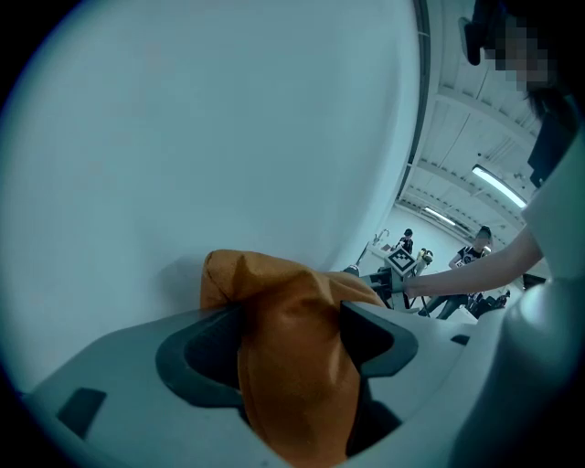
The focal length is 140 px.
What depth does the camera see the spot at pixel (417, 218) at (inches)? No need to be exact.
141
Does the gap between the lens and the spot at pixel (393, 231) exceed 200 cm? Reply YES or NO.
YES
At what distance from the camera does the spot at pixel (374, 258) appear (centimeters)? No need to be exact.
112
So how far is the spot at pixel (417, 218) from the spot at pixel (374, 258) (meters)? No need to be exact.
4.28
